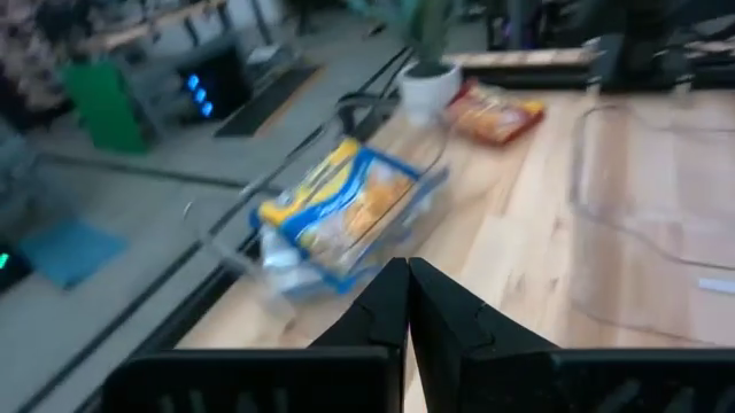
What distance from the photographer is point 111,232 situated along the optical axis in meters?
2.05

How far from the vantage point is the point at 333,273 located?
0.32 meters

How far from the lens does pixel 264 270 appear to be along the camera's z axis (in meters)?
0.34

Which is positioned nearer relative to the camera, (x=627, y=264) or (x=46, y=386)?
(x=627, y=264)

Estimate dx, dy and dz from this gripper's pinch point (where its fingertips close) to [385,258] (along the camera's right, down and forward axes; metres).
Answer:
(0.004, 0.027, 0.253)

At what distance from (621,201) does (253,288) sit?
1.354ft

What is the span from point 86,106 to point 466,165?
3.14 meters

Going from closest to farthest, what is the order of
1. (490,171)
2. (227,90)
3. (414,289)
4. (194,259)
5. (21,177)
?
(414,289) < (490,171) < (194,259) < (21,177) < (227,90)

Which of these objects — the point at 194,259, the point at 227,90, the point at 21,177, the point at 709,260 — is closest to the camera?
the point at 709,260

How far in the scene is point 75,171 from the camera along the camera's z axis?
9.523 ft

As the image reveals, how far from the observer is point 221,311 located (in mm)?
401

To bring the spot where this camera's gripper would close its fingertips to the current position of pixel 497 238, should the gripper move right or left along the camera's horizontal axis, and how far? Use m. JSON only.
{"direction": "right", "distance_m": 0.125}

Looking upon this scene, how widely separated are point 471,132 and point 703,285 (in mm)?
341

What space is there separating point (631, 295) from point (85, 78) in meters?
3.23

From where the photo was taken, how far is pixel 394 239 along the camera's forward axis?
0.36m

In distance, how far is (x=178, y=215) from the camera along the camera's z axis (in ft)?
6.69

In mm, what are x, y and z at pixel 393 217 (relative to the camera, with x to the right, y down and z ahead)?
(20, 6, 346)

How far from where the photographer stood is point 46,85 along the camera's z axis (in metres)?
3.09

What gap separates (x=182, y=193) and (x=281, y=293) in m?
2.19

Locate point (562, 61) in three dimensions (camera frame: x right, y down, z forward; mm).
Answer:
(345, -270, 667)

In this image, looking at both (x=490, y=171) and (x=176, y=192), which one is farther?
(x=176, y=192)

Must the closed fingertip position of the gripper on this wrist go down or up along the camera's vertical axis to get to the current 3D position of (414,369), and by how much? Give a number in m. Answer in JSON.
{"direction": "down", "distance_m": 0.110}

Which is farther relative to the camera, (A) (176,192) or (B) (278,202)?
(A) (176,192)

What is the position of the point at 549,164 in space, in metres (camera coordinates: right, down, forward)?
(0.228, -0.060, 0.475)

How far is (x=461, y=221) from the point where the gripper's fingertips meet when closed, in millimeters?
332

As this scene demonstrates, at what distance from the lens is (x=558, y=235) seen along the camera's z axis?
380mm

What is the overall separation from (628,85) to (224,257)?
1.999ft
